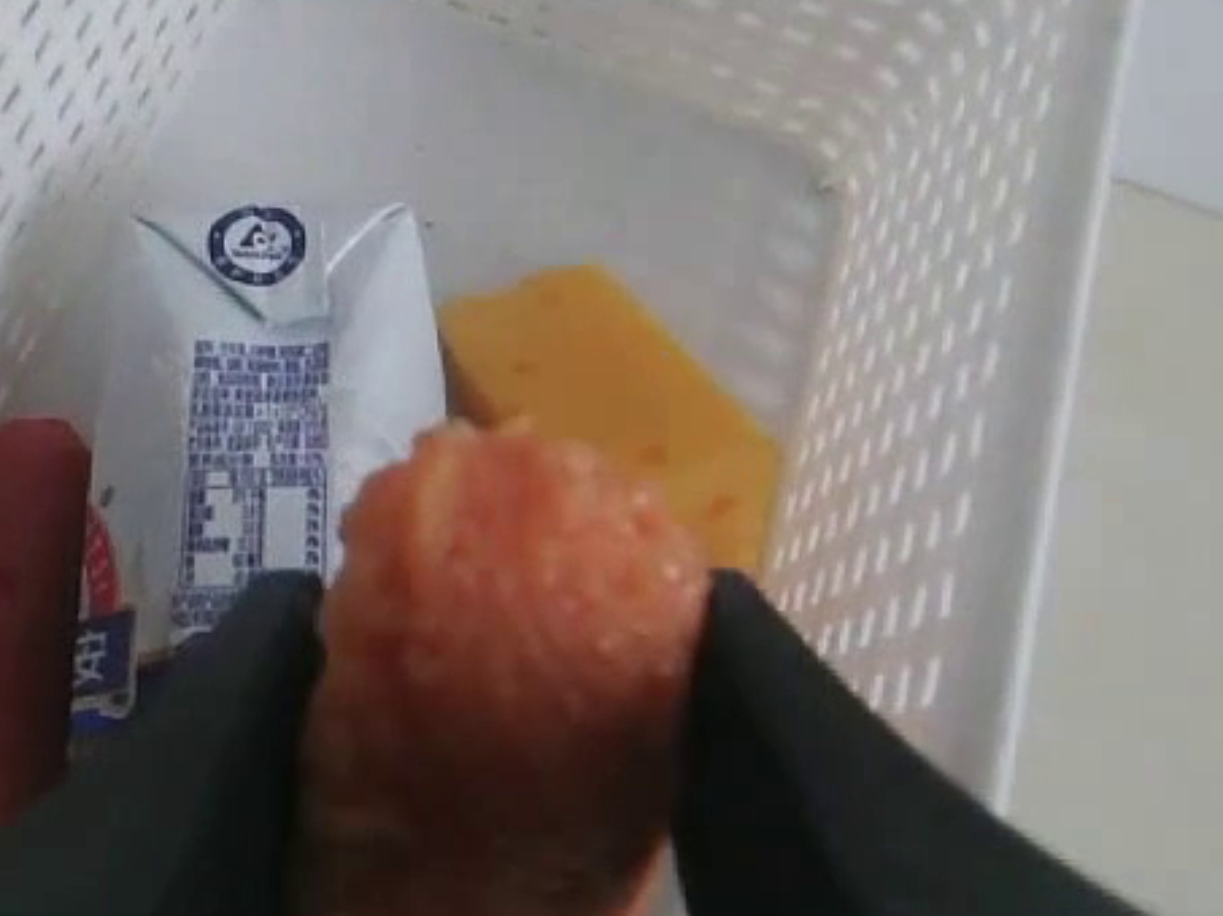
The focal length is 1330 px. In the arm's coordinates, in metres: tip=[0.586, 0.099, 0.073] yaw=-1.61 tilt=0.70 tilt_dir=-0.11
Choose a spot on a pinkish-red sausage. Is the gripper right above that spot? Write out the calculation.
Pinkish-red sausage: pixel (498, 625)
Spot straight below the gripper: (508, 673)
Error right in the picture ≈ -0.003 m
Error up in the picture ≈ 0.001 m
Picture right, in the arm's axes = (cos(yaw), sin(yaw)) = (cos(-1.61), sin(-1.61)) = (-0.039, -0.999)
Picture up, in the arm's axes = (-sin(yaw), cos(yaw)) = (0.999, -0.039)
Move = error right * picture right + error up * picture up = -0.003 * (-0.039, -0.999) + 0.001 * (0.999, -0.039) = (0.001, 0.003) m
Goal = tip + move = (0.586, 0.099) + (0.001, 0.003) = (0.587, 0.102) m
Distance to move = sqrt(0.001^2 + 0.003^2) = 0.003 m
Lined up (within 0.02 m)? 0.003 < 0.02, so yes
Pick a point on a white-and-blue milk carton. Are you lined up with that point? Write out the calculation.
White-and-blue milk carton: pixel (257, 406)
Spot straight below the gripper: (508, 673)
Error right in the picture ≈ -0.029 m
Error up in the picture ≈ 0.037 m
Picture right, in the arm's axes = (cos(yaw), sin(yaw)) = (cos(-1.61), sin(-1.61)) = (-0.039, -0.999)
Picture up, in the arm's axes = (-sin(yaw), cos(yaw)) = (0.999, -0.039)
Move = error right * picture right + error up * picture up = -0.029 * (-0.039, -0.999) + 0.037 * (0.999, -0.039) = (0.038, 0.028) m
Goal = tip + move = (0.586, 0.099) + (0.038, 0.028) = (0.624, 0.127) m
Distance to move = sqrt(0.038^2 + 0.028^2) = 0.047 m
Lined up (within 0.02 m)? 0.047 >= 0.02, so no
